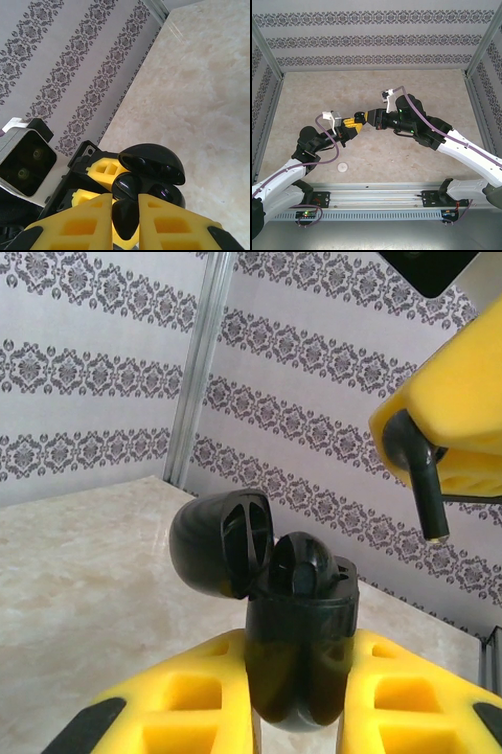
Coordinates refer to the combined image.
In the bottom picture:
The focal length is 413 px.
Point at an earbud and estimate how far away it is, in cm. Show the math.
Location: (425, 487)
Opposite edges: (394, 415), (449, 532)
Span in pixels = sqrt((449 - 394)^2 + (532 - 415)^2) = 129 px
Physical span: about 3.0 cm
Distance = focal length * physical span / span in pixels = 413 * 3.0 / 129 = 9.6 cm
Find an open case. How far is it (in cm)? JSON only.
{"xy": [302, 618], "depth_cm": 6.8}
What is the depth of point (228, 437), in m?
0.882
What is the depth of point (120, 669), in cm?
40.8
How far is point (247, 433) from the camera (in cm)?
85.9
